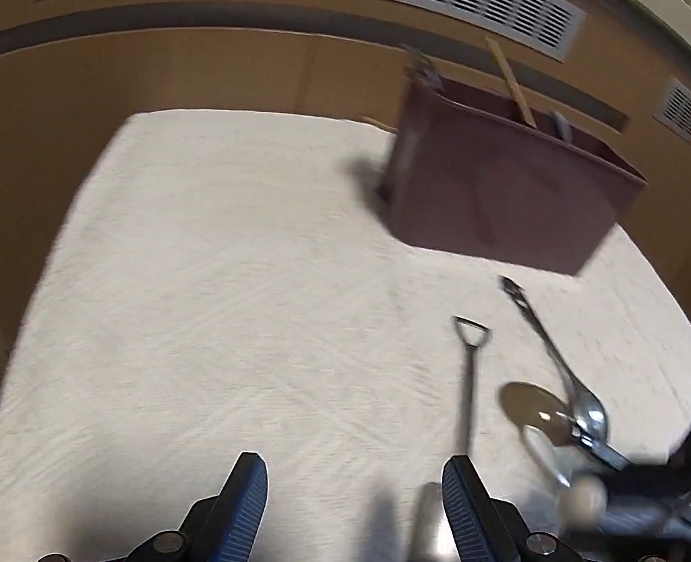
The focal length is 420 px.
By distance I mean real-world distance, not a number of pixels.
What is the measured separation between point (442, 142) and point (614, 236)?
1.026 ft

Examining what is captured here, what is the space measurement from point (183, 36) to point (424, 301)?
1.169ft

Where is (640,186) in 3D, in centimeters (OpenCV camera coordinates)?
(21.8, -8.1, 24.9)

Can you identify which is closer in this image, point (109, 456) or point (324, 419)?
point (109, 456)

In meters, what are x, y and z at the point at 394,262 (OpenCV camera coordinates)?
(0.031, -0.012, 0.262)

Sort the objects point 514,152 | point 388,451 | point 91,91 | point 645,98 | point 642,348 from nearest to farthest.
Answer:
point 388,451 < point 514,152 < point 642,348 < point 91,91 < point 645,98

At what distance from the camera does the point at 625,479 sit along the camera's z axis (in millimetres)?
119

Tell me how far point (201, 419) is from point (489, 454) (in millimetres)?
132

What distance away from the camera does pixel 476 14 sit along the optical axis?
0.37 meters

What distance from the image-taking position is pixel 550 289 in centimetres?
28.8

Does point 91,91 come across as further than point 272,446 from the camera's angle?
Yes

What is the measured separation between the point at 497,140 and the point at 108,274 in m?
0.23

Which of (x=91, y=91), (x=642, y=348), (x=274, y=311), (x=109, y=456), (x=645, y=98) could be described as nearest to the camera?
(x=109, y=456)

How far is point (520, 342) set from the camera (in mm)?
236

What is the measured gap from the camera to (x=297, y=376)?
0.18 meters

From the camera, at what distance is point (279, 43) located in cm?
37.6

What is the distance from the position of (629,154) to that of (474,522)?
2.130 feet

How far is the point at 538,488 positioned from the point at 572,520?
0.05 meters

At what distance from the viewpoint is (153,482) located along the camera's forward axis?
13.3 cm

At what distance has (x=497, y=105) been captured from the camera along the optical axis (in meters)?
0.28

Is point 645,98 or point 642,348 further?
point 645,98

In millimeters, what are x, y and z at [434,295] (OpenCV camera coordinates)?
(54, 8, 248)

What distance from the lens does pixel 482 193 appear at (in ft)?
0.83
